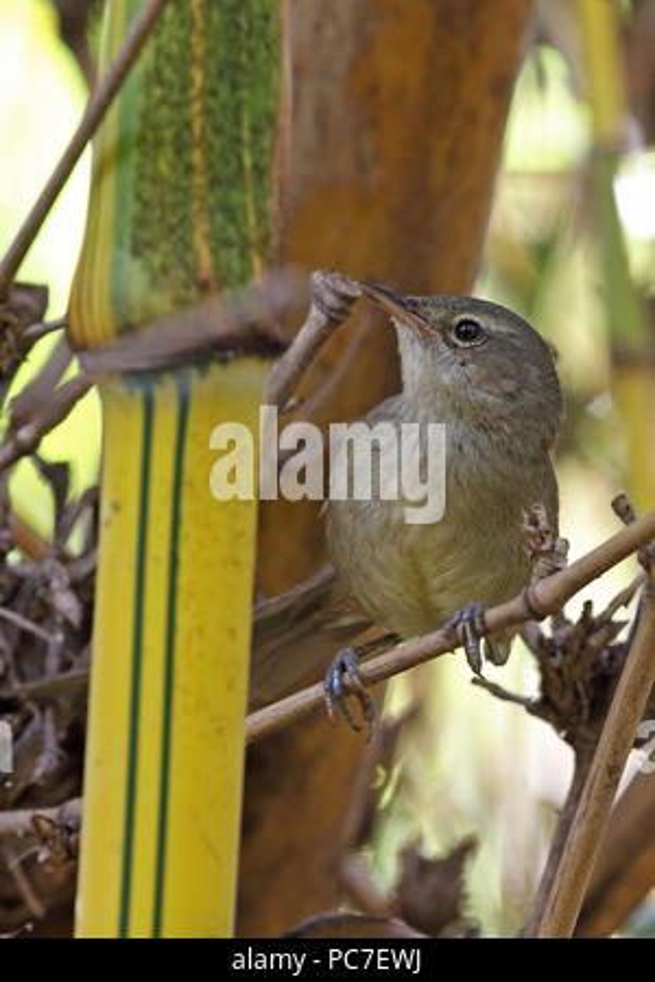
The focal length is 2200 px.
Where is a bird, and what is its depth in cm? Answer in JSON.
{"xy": [479, 498], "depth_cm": 41.4}
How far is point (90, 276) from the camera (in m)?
0.258
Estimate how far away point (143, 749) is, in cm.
26.1
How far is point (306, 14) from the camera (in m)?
0.405
